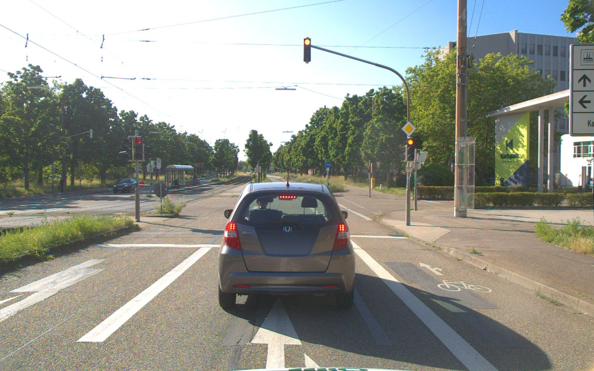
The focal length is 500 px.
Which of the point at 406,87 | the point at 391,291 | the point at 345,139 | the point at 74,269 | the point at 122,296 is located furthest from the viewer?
the point at 345,139

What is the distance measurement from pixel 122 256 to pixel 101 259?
405mm

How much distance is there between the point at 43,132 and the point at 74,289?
52817 millimetres

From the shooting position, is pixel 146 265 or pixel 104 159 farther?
pixel 104 159

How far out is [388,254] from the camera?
441 inches

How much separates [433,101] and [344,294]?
51.3 metres

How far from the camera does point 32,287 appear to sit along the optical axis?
729 centimetres

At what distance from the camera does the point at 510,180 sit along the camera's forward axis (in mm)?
50820

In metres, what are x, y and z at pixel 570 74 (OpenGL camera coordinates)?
(5.50, 2.10, -10.22)

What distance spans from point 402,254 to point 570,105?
4578 mm

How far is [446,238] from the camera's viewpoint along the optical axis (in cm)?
1431

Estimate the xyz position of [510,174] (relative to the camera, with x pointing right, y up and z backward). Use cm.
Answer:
(2123, 75, -5082)

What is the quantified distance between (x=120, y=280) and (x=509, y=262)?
695 cm

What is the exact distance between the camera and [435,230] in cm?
1669

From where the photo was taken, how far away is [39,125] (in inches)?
2102

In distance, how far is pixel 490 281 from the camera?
27.1ft

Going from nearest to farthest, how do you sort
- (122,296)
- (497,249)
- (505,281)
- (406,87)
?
(122,296) < (505,281) < (497,249) < (406,87)

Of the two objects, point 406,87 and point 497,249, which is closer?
point 497,249

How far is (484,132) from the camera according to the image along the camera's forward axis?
5689 cm

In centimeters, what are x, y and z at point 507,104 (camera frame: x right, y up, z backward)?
(2115, 763, -5148)

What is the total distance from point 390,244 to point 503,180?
42.9 metres

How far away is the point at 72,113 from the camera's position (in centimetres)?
6789

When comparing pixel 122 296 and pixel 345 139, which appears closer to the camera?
pixel 122 296
